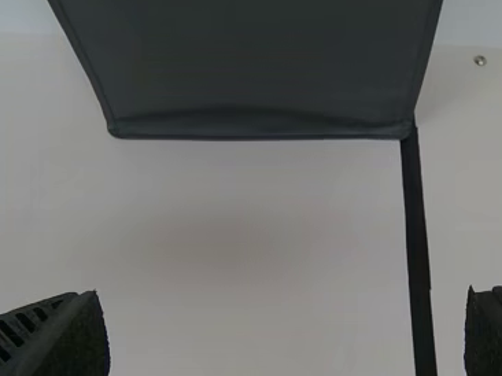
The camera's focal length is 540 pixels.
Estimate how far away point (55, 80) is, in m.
0.552
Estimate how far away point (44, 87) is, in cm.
54.7
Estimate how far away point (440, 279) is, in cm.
47.8
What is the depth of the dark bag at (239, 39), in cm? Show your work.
Physical span ≈ 28.8 cm
Edge pixels: (70, 39), (431, 39)
Apparent span = 431 - 70 = 361 px
Depth = focal length · physical span / apparent span = 540 · 28.8 / 361 = 43.1 cm
